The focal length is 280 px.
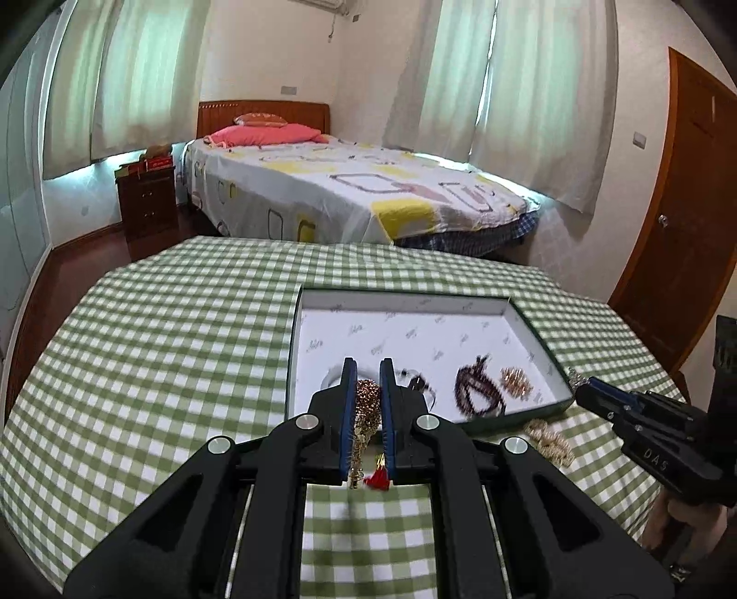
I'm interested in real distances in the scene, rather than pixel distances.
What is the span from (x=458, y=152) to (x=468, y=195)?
85.1cm

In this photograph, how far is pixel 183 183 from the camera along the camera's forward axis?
175.0 cm

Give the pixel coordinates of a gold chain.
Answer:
(367,408)

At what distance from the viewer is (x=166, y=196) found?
5.053ft

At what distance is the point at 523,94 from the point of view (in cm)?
123.4

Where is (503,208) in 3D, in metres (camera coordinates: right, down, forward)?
(0.646, -0.427, 1.214)

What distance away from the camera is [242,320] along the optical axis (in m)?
0.349

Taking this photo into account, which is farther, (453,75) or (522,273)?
(453,75)

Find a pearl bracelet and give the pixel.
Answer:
[551, 443]

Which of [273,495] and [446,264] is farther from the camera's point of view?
[446,264]

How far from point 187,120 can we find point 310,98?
128.5 centimetres

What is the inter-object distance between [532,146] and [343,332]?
1.707 m

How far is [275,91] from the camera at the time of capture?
2024 mm

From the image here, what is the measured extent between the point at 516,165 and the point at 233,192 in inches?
62.66

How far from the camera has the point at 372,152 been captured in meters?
1.689

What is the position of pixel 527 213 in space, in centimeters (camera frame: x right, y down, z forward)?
(92.5, -49.2, 142.7)

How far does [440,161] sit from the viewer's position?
1.801 metres

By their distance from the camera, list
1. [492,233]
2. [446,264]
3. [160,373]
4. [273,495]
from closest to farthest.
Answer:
[273,495]
[160,373]
[446,264]
[492,233]

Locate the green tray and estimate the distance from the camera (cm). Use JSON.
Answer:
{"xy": [291, 364], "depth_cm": 27.0}

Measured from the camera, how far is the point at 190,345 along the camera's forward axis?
0.295 metres
